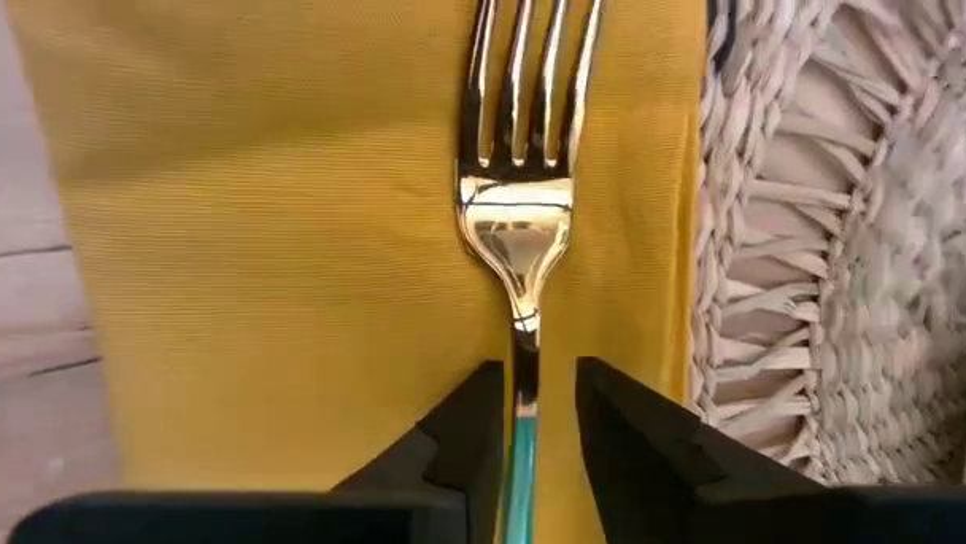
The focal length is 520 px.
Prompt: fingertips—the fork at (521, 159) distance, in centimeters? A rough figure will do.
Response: Approximately 5 centimeters

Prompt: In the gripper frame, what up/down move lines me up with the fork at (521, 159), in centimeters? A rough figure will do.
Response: 5 centimeters up

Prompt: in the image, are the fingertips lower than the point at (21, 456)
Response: No

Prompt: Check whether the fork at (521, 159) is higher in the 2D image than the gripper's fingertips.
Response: Yes

